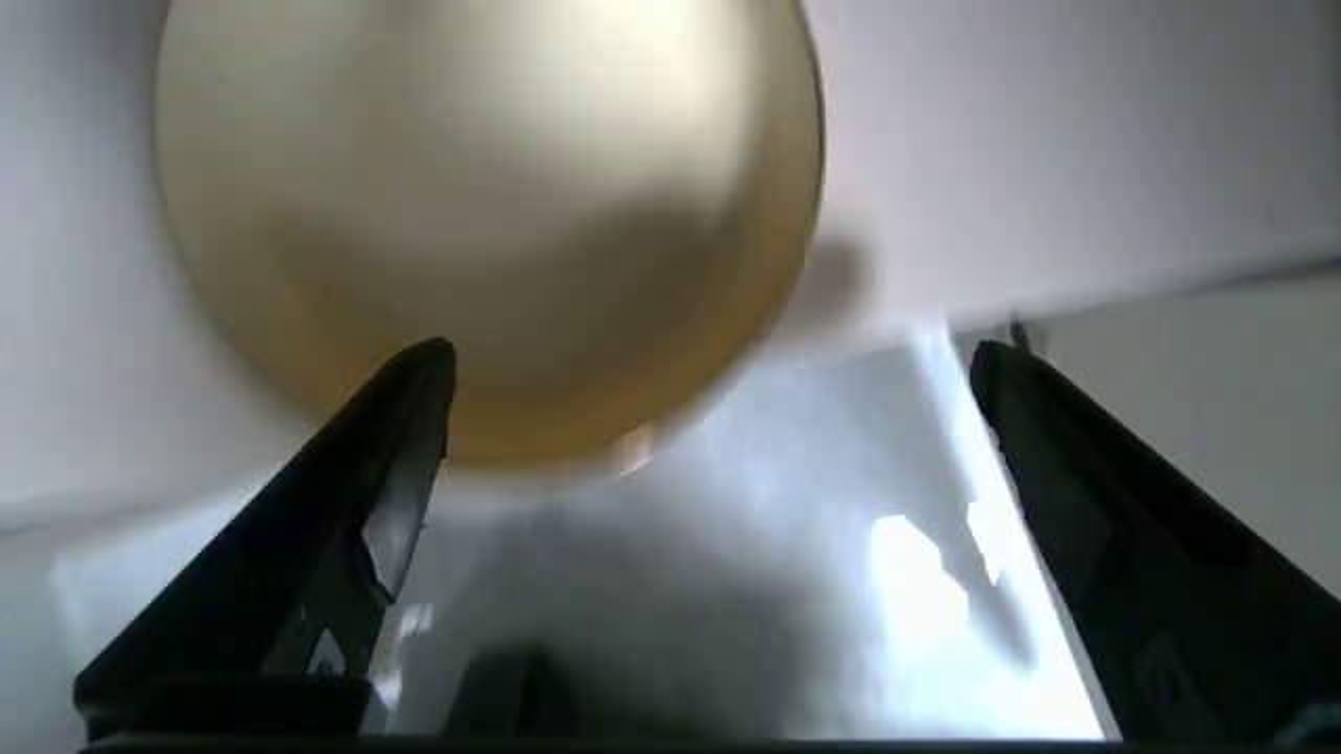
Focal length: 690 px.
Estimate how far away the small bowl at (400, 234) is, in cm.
17.1
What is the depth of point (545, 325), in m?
0.186
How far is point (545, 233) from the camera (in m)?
0.184
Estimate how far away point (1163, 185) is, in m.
0.162
